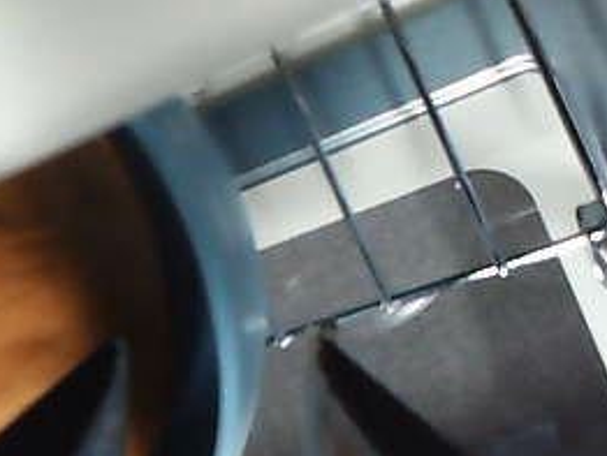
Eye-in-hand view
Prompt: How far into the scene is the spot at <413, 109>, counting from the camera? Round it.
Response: About 24cm

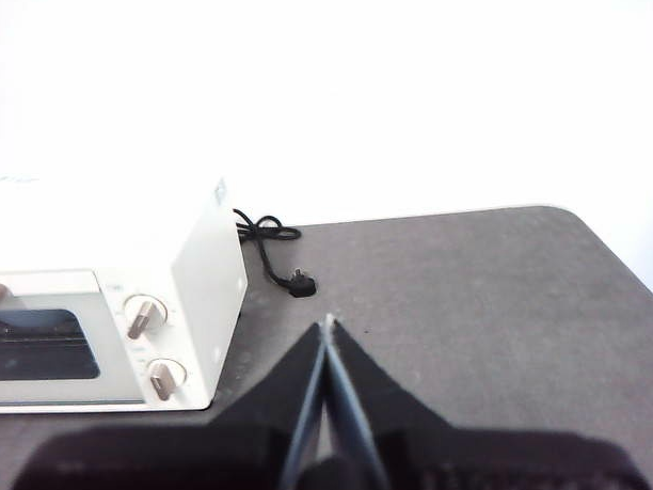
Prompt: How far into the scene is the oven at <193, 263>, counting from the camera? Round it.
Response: About 44cm

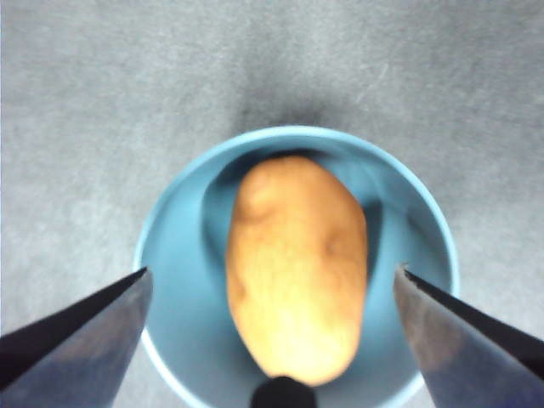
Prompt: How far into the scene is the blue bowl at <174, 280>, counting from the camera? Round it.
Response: About 16cm

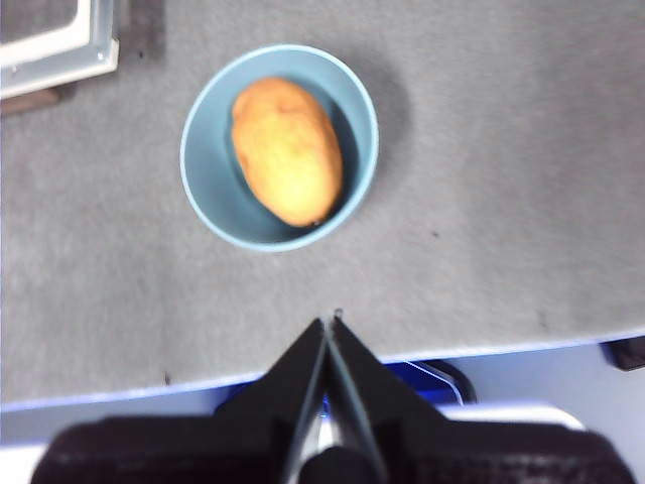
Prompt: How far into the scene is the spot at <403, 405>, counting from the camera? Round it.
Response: About 8cm

